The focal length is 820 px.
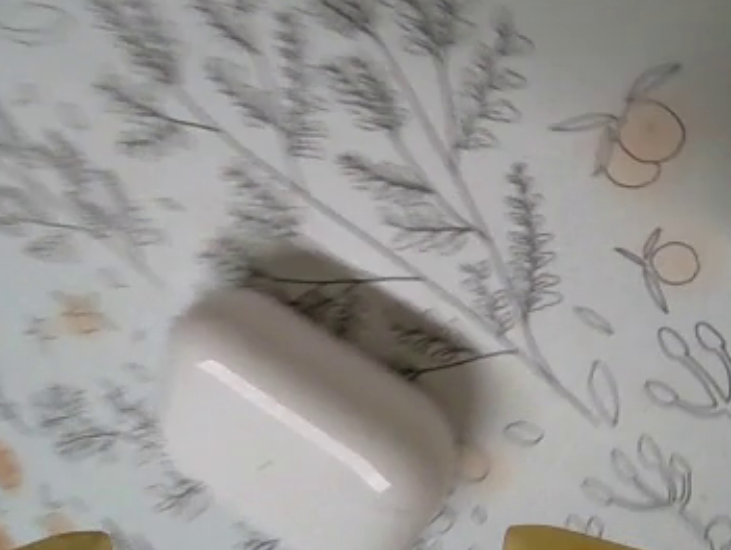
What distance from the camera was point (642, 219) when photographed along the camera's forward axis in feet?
0.415

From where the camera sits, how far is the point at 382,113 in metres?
0.138

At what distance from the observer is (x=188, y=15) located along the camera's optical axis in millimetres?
148

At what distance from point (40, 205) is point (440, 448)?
0.349 ft

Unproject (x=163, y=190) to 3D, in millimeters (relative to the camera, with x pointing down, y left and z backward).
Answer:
(-17, 42, -165)

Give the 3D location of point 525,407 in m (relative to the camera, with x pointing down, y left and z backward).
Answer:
(0.023, -0.028, -0.147)

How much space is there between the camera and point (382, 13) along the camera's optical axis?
13.2 cm

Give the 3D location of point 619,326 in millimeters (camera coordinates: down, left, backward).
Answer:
(8, -40, -134)

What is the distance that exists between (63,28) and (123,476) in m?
0.110

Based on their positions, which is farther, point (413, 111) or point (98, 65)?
point (98, 65)

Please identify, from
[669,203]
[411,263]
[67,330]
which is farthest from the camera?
[67,330]

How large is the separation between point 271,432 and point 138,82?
73 millimetres

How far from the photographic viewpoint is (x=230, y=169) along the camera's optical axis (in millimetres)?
156

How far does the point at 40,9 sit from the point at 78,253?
0.177 ft

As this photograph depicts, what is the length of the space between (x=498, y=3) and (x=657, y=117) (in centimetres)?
2.9

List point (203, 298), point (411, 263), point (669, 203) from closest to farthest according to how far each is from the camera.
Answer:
point (669, 203) < point (411, 263) < point (203, 298)

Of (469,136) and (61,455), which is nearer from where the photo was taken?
(469,136)

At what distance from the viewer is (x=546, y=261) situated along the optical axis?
0.135 metres

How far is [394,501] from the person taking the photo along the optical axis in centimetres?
14.3

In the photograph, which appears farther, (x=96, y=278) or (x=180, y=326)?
(x=96, y=278)

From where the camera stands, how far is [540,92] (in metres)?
0.126

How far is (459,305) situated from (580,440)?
0.102 feet

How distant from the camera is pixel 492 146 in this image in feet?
0.434
